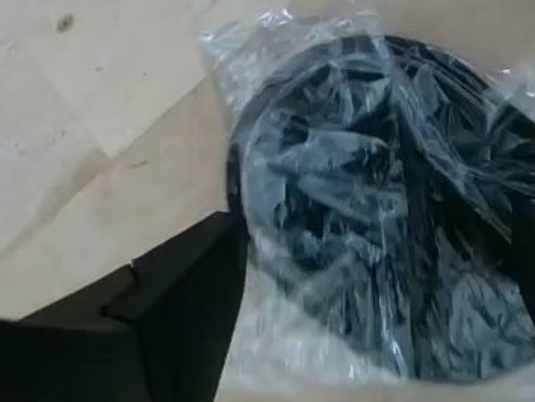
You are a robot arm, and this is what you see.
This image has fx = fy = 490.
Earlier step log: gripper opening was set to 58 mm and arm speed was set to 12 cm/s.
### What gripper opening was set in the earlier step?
58 mm

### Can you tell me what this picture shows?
A dark, rounded item wrapped in clear plastic lies on a pale wooden surface, with black gripper parts reaching in from the edge.

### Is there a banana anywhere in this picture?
No, there is no banana in view.

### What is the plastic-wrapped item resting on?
A pale wooden surface

